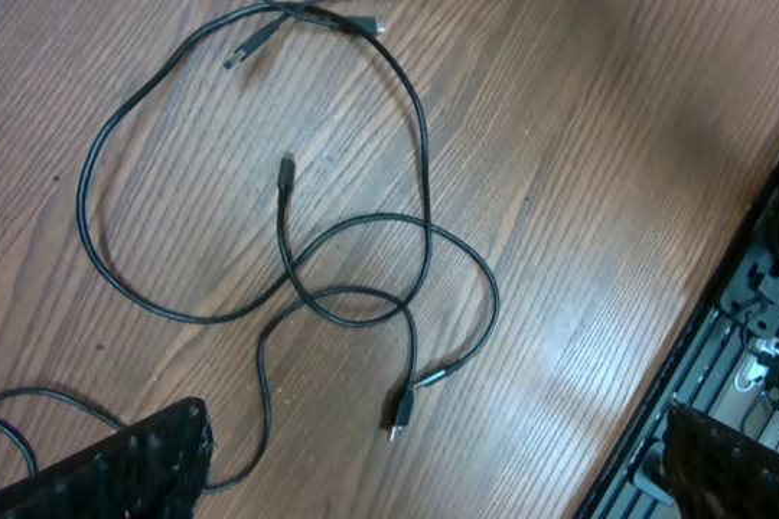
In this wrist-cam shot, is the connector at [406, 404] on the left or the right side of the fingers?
Left.
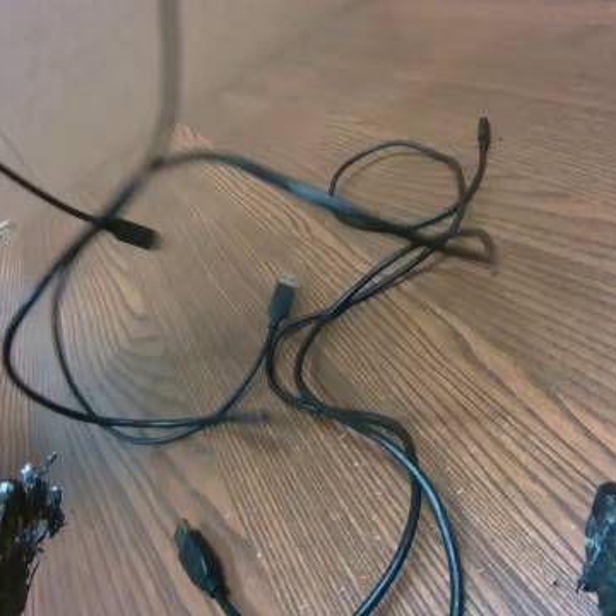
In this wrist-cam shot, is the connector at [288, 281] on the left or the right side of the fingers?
Left.
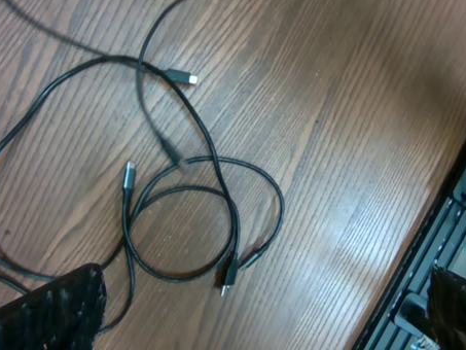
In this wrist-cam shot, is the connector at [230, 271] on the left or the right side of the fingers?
Left.
